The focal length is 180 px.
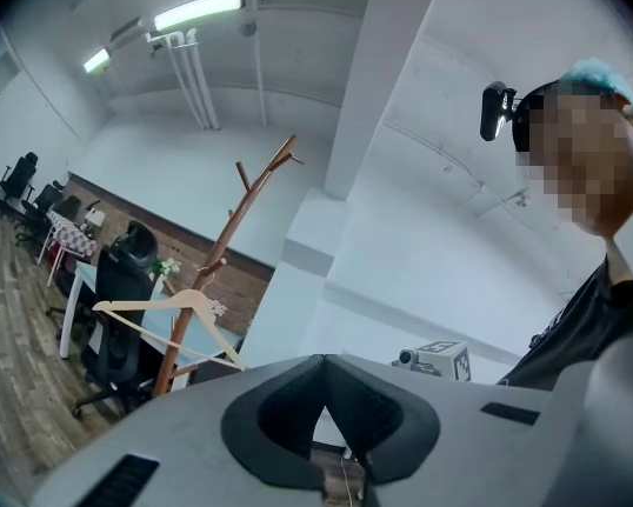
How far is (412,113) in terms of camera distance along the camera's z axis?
147.3cm

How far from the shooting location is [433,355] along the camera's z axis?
0.606ft

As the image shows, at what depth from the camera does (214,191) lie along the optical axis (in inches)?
66.99

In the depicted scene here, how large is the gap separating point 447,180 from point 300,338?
2365 millimetres

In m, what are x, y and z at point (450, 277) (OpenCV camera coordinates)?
(1.426, 0.229, 1.623)

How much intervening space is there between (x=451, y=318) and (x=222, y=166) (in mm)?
2963

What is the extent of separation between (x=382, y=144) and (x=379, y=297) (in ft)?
5.573

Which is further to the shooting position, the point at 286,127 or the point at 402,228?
the point at 286,127

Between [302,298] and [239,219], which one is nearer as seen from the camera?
[239,219]

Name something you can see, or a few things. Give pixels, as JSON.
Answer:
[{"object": "hanger", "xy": [170, 309]}, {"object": "rack", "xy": [217, 261]}]

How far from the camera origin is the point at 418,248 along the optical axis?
168.3 cm

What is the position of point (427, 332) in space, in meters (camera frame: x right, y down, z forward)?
(1.076, 0.746, 1.446)

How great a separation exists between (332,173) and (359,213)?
557 mm

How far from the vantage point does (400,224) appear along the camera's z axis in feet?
5.722

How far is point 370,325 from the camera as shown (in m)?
1.433

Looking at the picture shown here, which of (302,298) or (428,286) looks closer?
(302,298)

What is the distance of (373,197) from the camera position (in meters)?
1.810

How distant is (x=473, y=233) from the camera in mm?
1831
